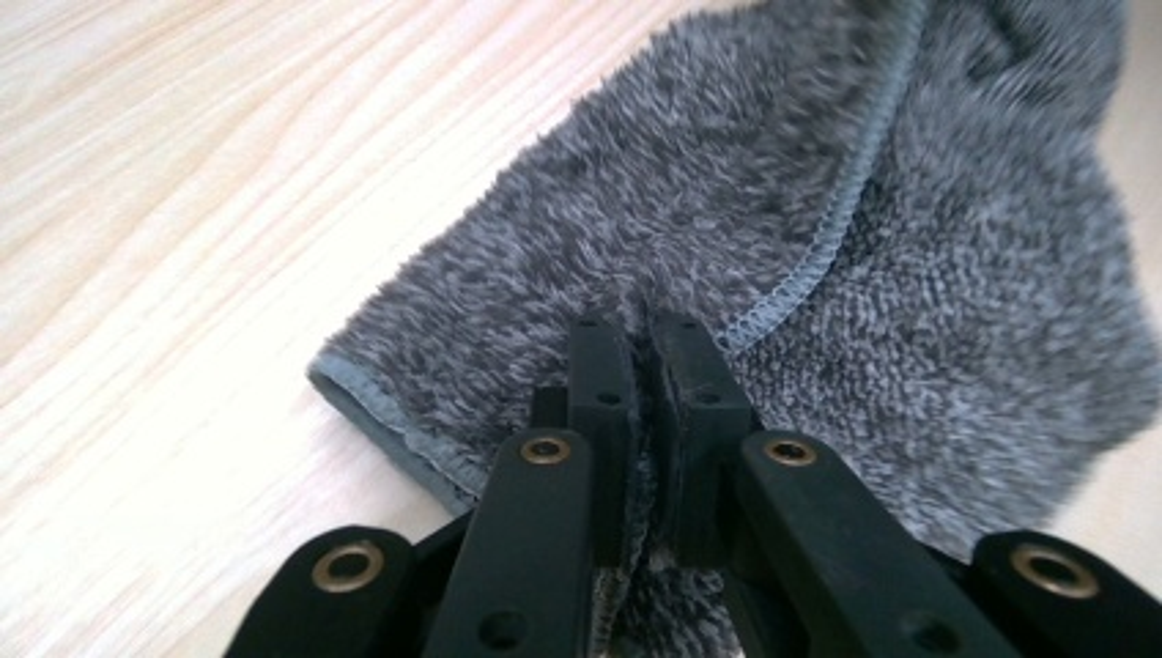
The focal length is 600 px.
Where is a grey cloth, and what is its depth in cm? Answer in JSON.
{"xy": [820, 185], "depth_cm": 15.6}
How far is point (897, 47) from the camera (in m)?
0.161
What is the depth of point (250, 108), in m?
0.176
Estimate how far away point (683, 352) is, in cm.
9.4
